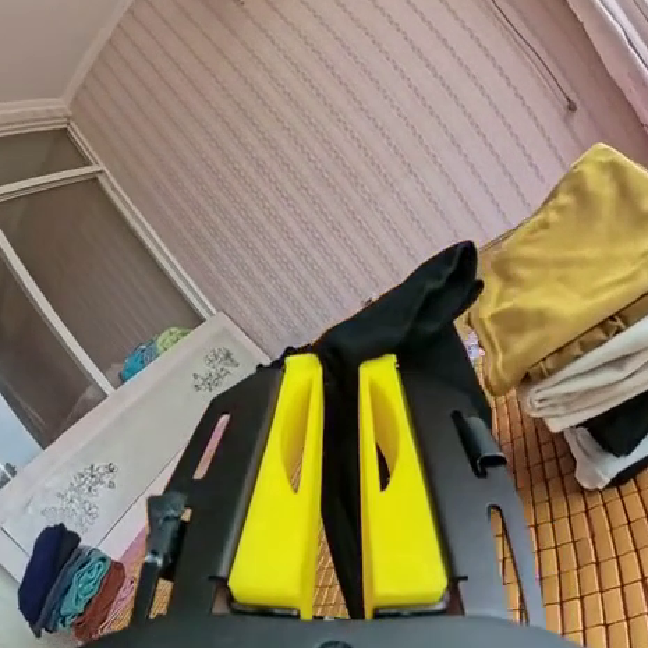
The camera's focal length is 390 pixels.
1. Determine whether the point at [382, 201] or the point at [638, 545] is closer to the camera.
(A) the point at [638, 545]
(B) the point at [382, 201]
A
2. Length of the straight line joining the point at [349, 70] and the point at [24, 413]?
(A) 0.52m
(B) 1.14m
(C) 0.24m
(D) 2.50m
D
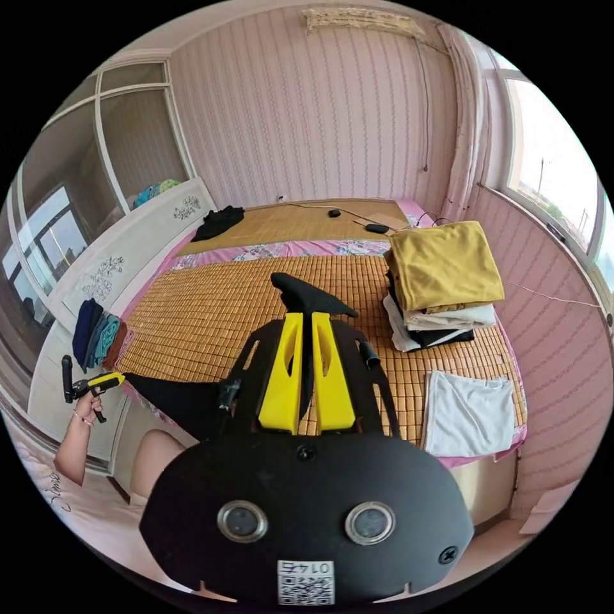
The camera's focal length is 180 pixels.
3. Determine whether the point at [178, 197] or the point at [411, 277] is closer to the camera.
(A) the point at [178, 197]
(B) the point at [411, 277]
B
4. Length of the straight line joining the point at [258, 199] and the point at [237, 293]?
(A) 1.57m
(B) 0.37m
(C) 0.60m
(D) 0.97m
A
